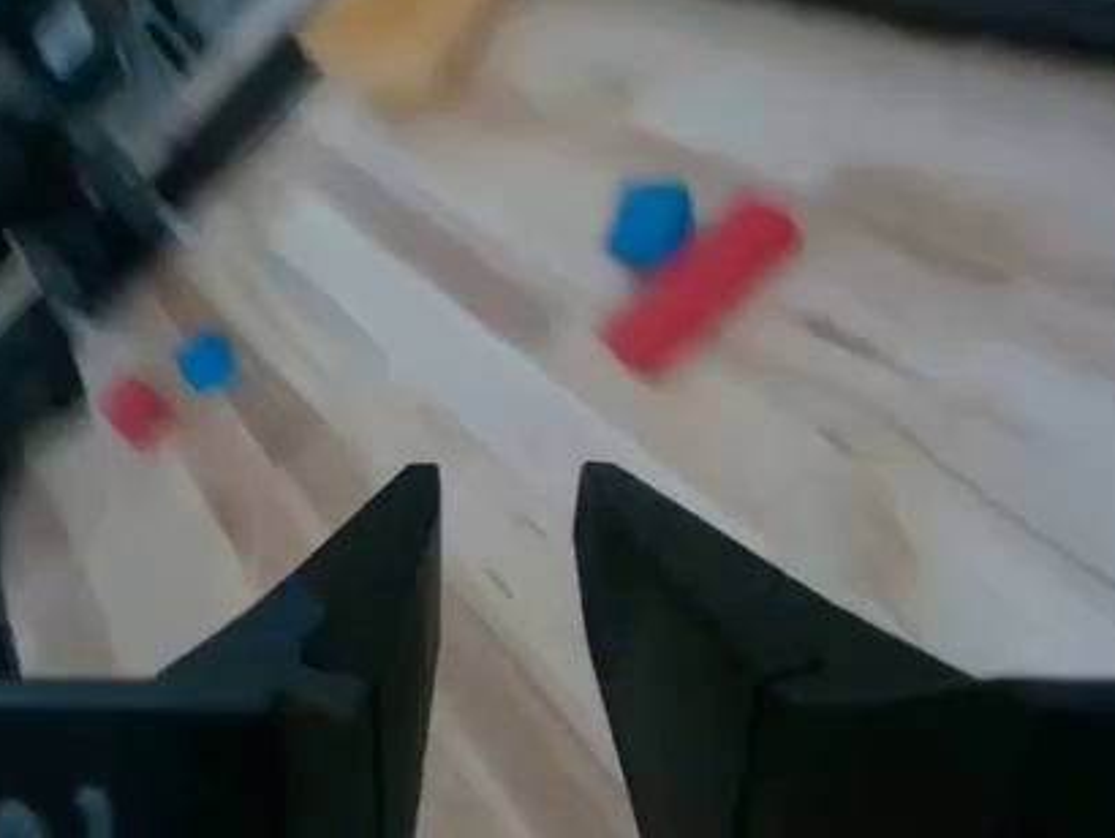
the red block at pixel (x=702, y=284) span across (cm): 3.4
the red block at pixel (x=702, y=284) longest visible dimension (cm): 9.3
the red block at pixel (x=702, y=284) camera distance (cm): 37.3
